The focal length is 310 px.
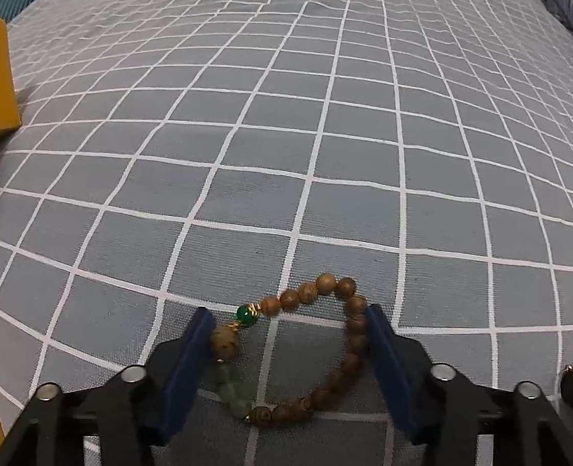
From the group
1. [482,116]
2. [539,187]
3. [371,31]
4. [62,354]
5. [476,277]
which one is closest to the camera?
[62,354]

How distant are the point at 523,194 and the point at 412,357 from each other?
0.153 m

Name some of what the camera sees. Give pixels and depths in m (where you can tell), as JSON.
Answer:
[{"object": "wooden bead bracelet", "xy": [335, 362]}, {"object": "bed", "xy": [340, 108], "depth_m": 0.192}]

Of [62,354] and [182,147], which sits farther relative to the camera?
[182,147]

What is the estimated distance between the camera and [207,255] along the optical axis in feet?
0.431

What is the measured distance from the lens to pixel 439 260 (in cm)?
13.2

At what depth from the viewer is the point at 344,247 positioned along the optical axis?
13.5cm

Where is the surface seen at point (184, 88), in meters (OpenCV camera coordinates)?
(-0.074, -0.105, 0.202)

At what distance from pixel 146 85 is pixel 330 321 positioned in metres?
0.215

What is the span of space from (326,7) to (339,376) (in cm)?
38.9

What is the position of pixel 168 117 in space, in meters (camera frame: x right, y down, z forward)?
(-0.077, -0.075, 0.183)

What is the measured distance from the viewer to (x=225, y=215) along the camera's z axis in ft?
0.468

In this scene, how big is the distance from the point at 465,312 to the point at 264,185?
0.113 metres

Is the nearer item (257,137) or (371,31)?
(257,137)

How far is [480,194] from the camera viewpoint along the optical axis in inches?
6.12

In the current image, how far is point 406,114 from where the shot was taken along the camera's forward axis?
19.3 centimetres

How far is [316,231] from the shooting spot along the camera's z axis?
0.139m

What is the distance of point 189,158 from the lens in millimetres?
162
